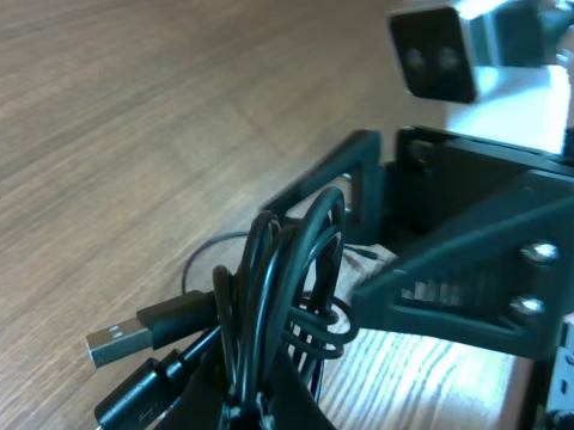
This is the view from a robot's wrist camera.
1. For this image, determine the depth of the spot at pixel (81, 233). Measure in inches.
12.1 inches.
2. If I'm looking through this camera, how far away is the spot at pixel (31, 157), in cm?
It's 31.7 centimetres away.
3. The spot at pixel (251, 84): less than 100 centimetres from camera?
Yes.
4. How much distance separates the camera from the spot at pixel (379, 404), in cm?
It's about 35.0 centimetres away.
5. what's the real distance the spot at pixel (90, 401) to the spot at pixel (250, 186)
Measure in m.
Estimated: 0.234 metres.
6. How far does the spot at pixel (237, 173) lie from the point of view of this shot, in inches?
Its depth is about 15.7 inches.
